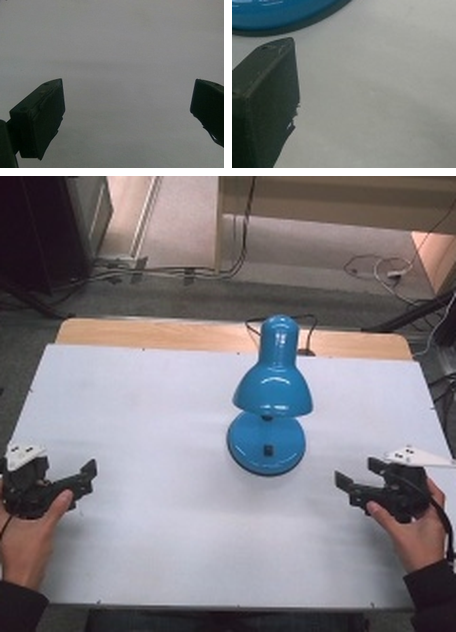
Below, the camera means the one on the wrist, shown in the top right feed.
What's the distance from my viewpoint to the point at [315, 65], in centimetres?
roughly 17 centimetres

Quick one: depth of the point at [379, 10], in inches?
roughly 7 inches

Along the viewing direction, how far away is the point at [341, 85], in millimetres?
roughly 160 millimetres

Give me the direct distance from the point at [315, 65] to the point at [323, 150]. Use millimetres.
roughly 48 millimetres

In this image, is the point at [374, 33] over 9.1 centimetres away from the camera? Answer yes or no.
yes

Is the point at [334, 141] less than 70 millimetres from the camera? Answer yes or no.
no

